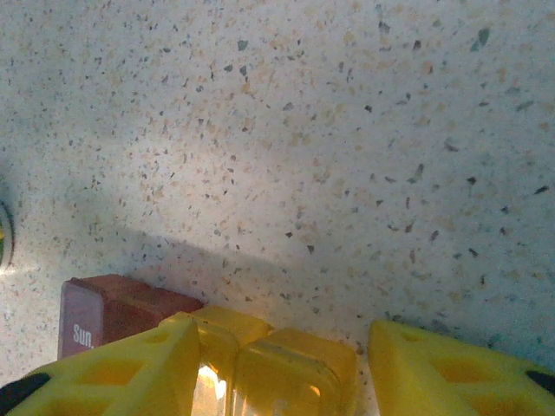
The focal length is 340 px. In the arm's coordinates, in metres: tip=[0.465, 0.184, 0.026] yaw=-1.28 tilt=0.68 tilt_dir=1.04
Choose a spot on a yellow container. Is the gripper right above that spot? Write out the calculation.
Yellow container: pixel (293, 373)
Where the gripper would land: (283, 337)
Gap right in the image ≈ 0.006 m
Gap up in the image ≈ -0.006 m
Image right, in the arm's axes = (cos(yaw), sin(yaw)) = (cos(-1.28), sin(-1.28)) = (0.287, -0.958)
Image up, in the arm's axes = (-sin(yaw), cos(yaw)) = (0.958, 0.287)
Move = gap right · image right + gap up · image up = 0.006 · (0.287, -0.958) + (-0.006) · (0.958, 0.287) = (-0.004, -0.007) m
New position = tip + move = (0.465, 0.184) + (-0.004, -0.007) = (0.461, 0.177) m
Length of the move = √((-0.004)² + (-0.007)²) = 0.008 m
Lined up (within 0.02 m)? 0.008 < 0.02, so yes
